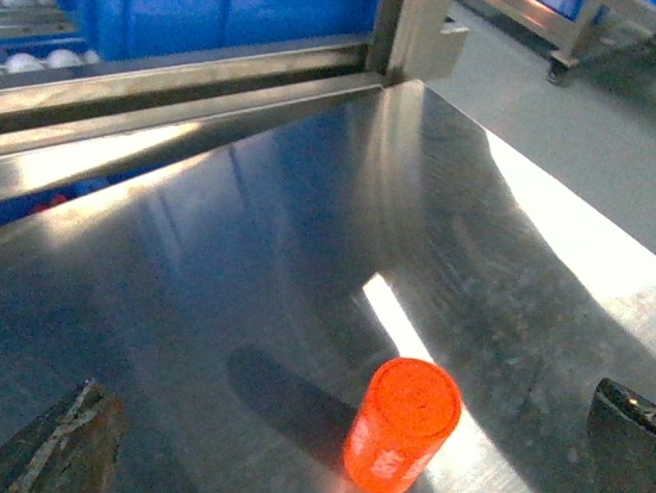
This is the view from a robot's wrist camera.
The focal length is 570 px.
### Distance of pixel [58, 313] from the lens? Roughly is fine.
15 inches.

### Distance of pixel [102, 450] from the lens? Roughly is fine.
4 inches.

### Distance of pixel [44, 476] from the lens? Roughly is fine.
3 inches.

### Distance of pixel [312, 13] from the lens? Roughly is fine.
25 inches.

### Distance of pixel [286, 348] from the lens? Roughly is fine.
15 inches.

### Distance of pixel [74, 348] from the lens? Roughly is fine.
14 inches.

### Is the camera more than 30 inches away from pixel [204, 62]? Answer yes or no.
No.

